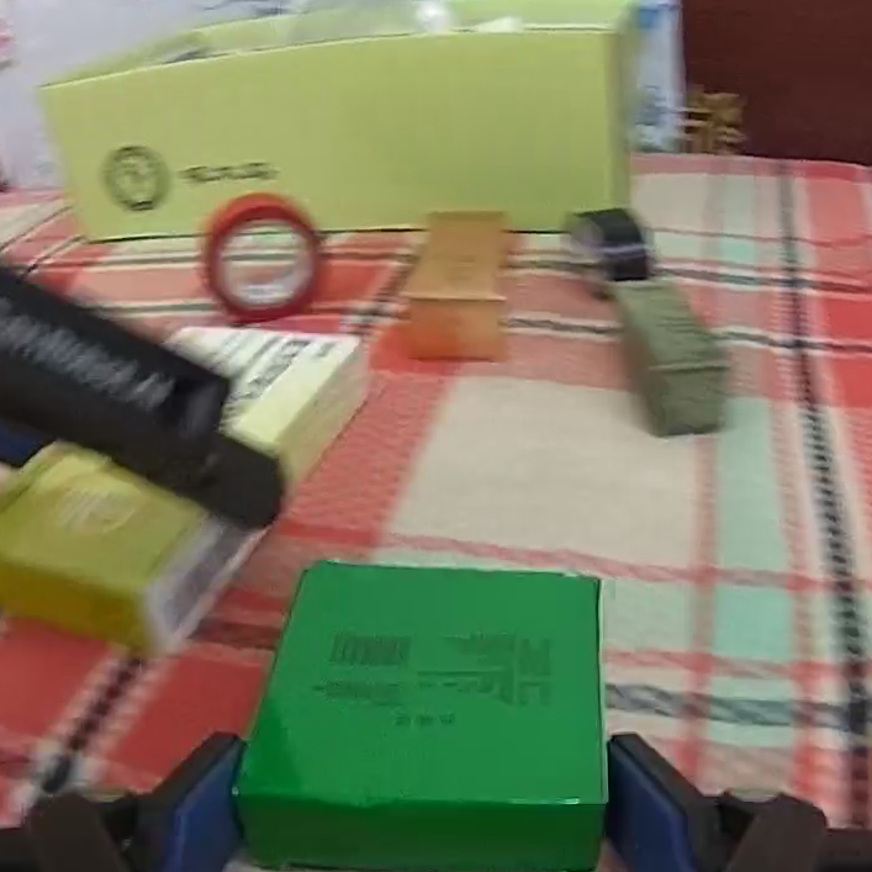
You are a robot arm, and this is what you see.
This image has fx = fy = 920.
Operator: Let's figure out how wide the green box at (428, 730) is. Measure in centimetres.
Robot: 5.1 cm
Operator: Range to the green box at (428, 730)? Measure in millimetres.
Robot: 130 mm
